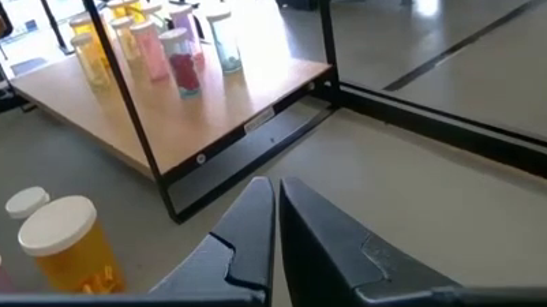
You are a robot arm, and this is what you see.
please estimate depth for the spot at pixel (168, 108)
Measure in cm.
41.3
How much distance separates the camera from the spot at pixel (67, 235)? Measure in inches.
9.7
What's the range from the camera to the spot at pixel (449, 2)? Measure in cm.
289.5
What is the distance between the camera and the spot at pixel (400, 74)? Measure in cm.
218.5
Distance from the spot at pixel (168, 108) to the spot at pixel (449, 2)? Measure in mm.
2927
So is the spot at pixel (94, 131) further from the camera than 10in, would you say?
yes
